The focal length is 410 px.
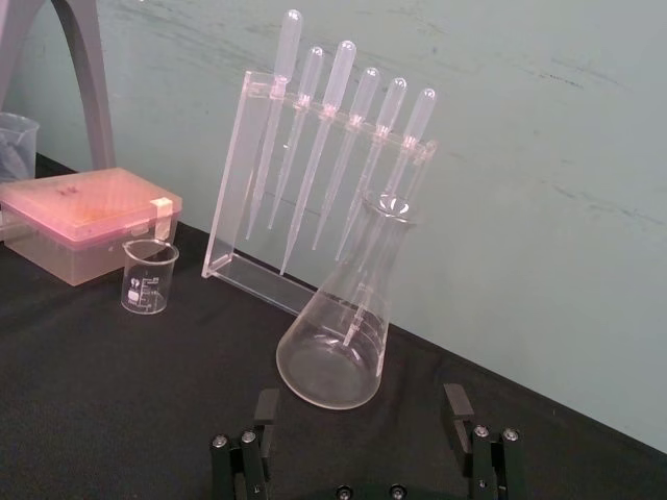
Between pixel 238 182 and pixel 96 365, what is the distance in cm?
18.5

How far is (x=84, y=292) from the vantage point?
1.057ft

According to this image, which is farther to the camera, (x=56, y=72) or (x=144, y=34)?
(x=56, y=72)

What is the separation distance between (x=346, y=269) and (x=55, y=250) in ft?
0.75

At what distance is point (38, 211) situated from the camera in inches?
12.24

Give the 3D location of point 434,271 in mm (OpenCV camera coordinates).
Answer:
(155, 24, 662)

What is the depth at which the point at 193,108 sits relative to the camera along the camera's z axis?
0.71 metres

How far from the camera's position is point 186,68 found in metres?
0.69

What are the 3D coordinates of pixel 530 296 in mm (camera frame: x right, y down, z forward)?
(295, 61, 624)

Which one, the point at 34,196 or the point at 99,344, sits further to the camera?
the point at 34,196

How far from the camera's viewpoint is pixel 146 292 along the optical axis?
1.029ft

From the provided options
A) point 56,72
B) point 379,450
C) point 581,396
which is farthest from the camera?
point 56,72

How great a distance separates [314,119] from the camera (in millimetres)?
326

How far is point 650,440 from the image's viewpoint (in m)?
0.63

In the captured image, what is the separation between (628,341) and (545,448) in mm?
367

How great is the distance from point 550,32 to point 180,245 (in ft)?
1.69

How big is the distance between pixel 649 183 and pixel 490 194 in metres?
0.20

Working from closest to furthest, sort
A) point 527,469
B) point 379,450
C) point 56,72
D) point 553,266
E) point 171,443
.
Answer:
point 171,443 → point 379,450 → point 527,469 → point 553,266 → point 56,72

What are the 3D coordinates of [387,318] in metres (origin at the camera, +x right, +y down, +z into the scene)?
(0.036, 0.045, 0.300)

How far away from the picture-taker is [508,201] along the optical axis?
0.59 meters

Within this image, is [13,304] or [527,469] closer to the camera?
[13,304]

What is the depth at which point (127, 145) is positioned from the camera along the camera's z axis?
0.78 metres

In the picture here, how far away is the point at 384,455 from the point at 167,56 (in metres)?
0.71
